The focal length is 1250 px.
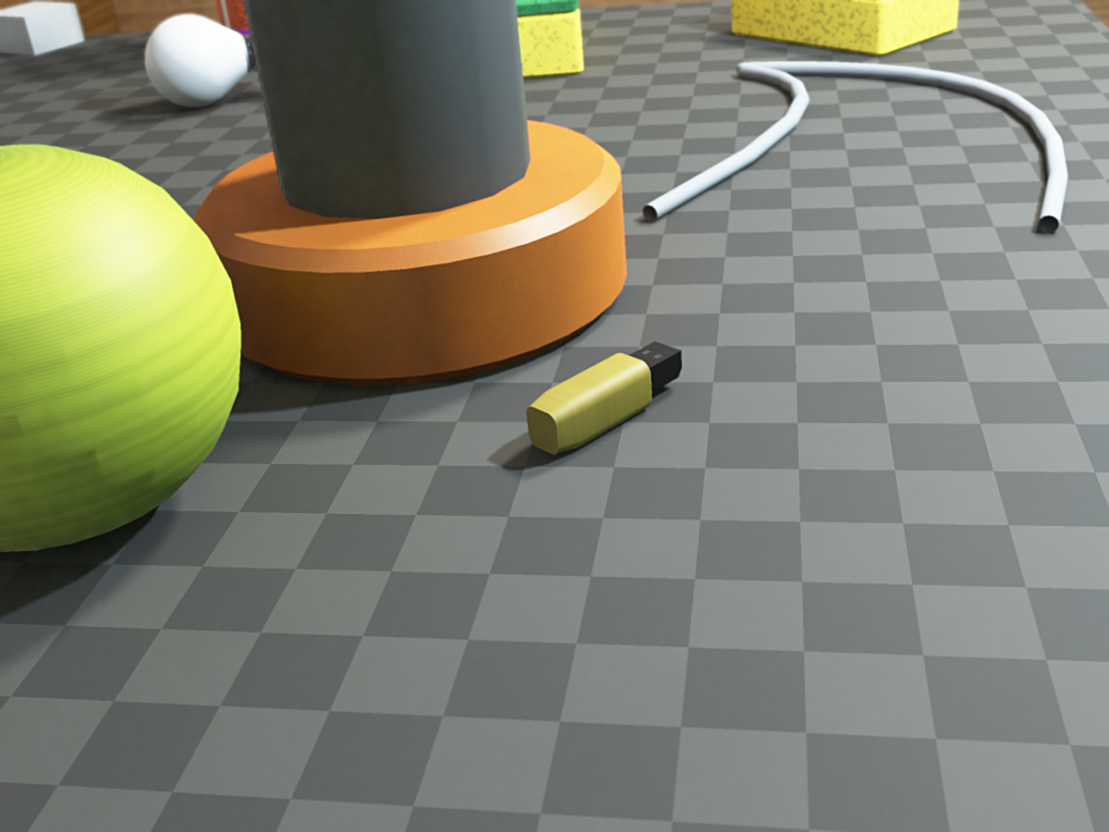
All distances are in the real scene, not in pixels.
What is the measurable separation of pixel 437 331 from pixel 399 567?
7.3cm

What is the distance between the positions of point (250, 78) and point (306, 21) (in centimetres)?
33.0

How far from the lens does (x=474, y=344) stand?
29.4 cm

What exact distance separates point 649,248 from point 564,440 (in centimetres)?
11.8

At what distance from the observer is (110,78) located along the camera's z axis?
2.023 ft

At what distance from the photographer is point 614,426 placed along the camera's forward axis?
274mm

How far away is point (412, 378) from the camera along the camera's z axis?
297 millimetres

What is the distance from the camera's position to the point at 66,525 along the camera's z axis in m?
0.227

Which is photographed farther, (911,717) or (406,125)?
(406,125)

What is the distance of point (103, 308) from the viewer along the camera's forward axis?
21.4 centimetres

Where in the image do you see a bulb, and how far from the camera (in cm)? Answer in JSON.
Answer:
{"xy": [197, 60], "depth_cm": 52.7}

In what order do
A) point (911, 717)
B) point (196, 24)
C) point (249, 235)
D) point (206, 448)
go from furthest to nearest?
point (196, 24)
point (249, 235)
point (206, 448)
point (911, 717)

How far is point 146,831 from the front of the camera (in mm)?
182

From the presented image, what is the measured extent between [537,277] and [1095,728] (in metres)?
0.159

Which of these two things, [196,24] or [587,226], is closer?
[587,226]

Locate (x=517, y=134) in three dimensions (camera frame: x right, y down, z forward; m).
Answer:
(-0.009, -0.070, 0.312)

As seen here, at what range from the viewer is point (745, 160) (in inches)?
16.31

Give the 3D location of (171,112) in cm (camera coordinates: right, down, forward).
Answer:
(-16.7, -13.3, 54.8)
